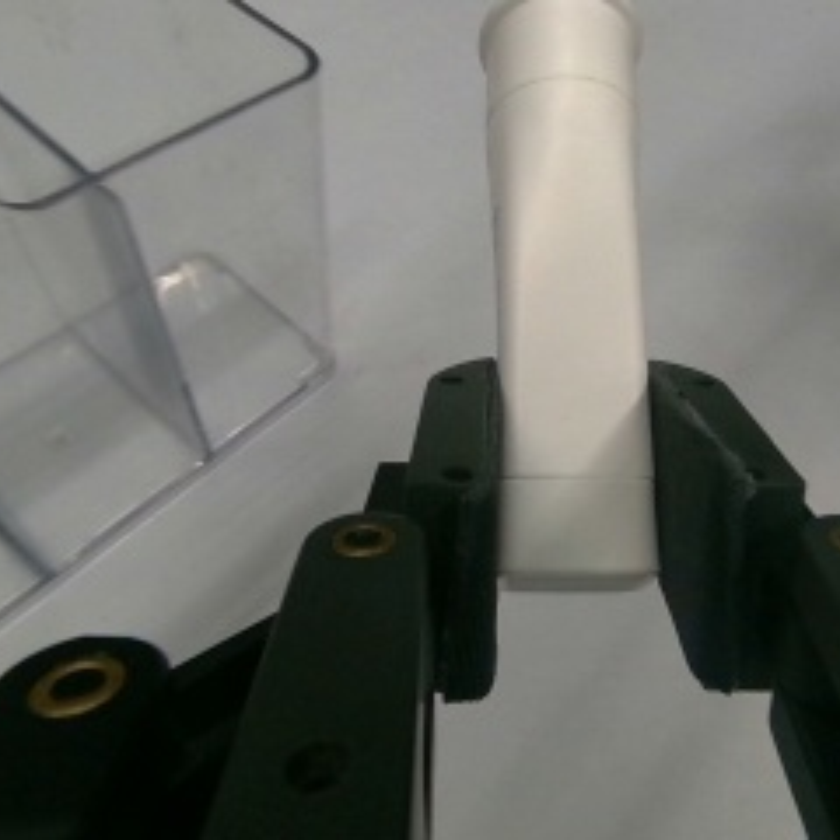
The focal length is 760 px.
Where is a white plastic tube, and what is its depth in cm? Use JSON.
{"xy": [561, 43], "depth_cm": 10.2}
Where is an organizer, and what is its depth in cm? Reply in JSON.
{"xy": [50, 285], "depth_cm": 11.3}
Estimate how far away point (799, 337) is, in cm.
23.1
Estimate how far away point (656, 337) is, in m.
0.222
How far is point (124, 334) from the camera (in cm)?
13.2
